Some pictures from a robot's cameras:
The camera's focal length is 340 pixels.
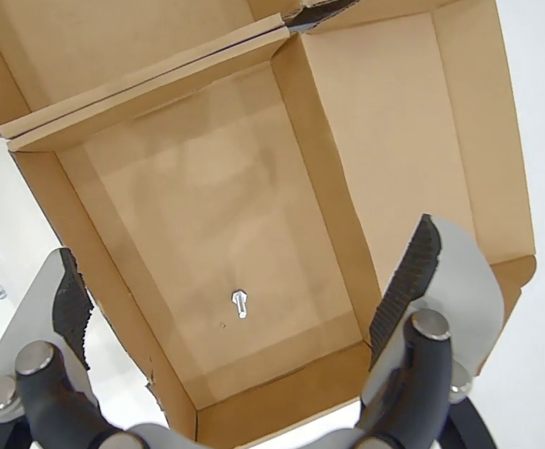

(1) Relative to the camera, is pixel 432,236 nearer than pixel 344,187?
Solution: yes
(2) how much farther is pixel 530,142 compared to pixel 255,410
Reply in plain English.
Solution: 11.3 cm farther.
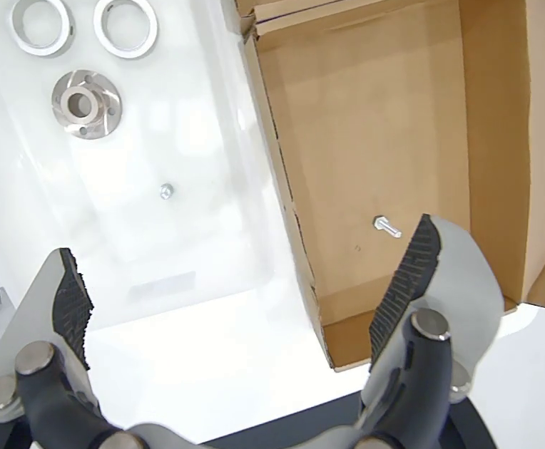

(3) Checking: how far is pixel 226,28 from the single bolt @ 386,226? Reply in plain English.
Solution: It's about 24.5 cm.
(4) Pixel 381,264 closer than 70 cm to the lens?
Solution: yes
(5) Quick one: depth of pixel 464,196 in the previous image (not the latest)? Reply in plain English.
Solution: I'd estimate 40.5 cm.
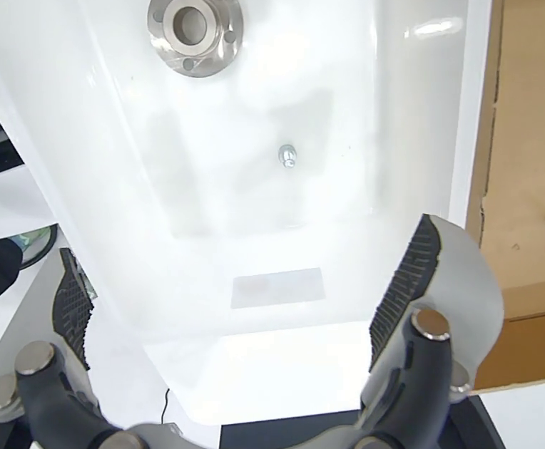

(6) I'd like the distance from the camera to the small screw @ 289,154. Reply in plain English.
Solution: 24.1 cm or so.
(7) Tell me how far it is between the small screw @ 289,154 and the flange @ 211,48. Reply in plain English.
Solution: Looks like 8.3 cm.
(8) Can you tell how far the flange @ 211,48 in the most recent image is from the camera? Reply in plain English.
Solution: I'd estimate 19.3 cm.
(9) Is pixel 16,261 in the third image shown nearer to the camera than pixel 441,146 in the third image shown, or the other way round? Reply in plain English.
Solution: Pretty sure it's pixel 441,146 in the third image shown.
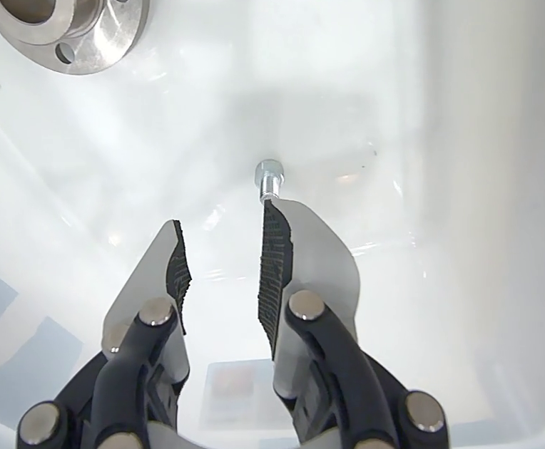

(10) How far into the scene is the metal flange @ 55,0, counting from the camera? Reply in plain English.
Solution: Its depth is about 8.8 cm.
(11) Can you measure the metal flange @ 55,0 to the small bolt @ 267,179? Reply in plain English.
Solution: It comes to 9.1 cm.
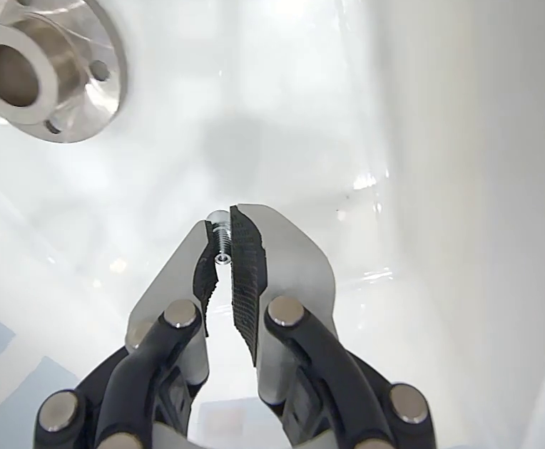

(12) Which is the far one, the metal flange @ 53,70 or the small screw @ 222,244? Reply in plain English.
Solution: That's the small screw.
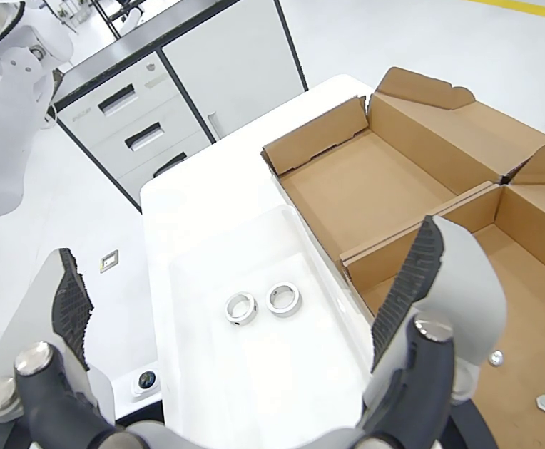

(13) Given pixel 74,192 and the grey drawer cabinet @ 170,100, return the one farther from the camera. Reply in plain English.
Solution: That's pixel 74,192.
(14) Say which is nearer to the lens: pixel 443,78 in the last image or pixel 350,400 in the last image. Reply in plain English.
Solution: Pixel 350,400 in the last image sits closer.
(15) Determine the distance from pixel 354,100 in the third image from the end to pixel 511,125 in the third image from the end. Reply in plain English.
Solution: It's about 6.1 cm.
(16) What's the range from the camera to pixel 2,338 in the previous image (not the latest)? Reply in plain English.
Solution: 21.1 cm from the camera.
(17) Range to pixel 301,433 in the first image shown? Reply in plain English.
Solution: 39.8 cm from the camera.
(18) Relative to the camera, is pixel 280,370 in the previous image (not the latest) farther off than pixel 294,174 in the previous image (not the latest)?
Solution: no
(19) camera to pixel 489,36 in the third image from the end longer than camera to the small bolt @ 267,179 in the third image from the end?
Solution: no
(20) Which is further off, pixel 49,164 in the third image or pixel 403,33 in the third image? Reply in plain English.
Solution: It would be pixel 403,33 in the third image.
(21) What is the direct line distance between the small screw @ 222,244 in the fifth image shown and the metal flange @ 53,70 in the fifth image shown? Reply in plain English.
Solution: About 7.6 cm apart.
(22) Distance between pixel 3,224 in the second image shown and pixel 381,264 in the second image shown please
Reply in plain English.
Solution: My estimate is 38.4 cm.
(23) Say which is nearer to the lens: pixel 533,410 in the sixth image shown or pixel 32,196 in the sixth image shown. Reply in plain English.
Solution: Pixel 533,410 in the sixth image shown, I think.
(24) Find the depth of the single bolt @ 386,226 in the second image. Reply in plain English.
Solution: The camera is 37.2 cm from the single bolt @ 386,226 in the second image.
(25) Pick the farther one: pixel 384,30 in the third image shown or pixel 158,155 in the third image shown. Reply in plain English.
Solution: Pixel 158,155 in the third image shown lies farther out.
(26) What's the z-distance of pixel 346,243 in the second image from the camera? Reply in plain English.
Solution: 37.5 cm from the camera.
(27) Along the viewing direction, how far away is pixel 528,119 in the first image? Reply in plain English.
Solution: Around 45.2 cm.
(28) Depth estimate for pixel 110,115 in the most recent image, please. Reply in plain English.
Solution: About 100.8 cm.
